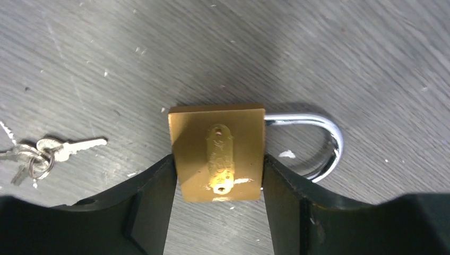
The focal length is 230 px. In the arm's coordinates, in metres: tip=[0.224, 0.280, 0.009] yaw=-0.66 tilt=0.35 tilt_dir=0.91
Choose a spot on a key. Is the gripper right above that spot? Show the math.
Key: at (63, 150)
Going straight down, the gripper lands at: (217, 158)
Error right in the picture ≈ -0.097 m
Error up in the picture ≈ 0.008 m
Picture right, in the arm's axes = (cos(yaw), sin(yaw)) = (cos(-0.66), sin(-0.66)) = (0.790, -0.613)
Picture up, in the arm's axes = (-sin(yaw), cos(yaw)) = (0.613, 0.790)
Move = error right * picture right + error up * picture up = -0.097 * (0.790, -0.613) + 0.008 * (0.613, 0.790) = (-0.072, 0.066) m
Goal = tip + move = (0.224, 0.280) + (-0.072, 0.066) = (0.152, 0.346) m
Distance to move = sqrt((-0.072)^2 + 0.066^2) = 0.098 m
Lined up (within 0.02 m)? 0.098 >= 0.02, so no
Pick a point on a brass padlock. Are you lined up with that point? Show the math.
Brass padlock: at (217, 132)
Going straight down, the gripper lands at: (217, 158)
Error right in the picture ≈ 0.001 m
Error up in the picture ≈ 0.028 m
Picture right, in the arm's axes = (cos(yaw), sin(yaw)) = (cos(-0.66), sin(-0.66)) = (0.790, -0.613)
Picture up, in the arm's axes = (-sin(yaw), cos(yaw)) = (0.613, 0.790)
Move = error right * picture right + error up * picture up = 0.001 * (0.790, -0.613) + 0.028 * (0.613, 0.790) = (0.018, 0.022) m
Goal = tip + move = (0.224, 0.280) + (0.018, 0.022) = (0.242, 0.302) m
Distance to move = sqrt(0.018^2 + 0.022^2) = 0.028 m
Lined up (within 0.02 m)? 0.028 >= 0.02, so no
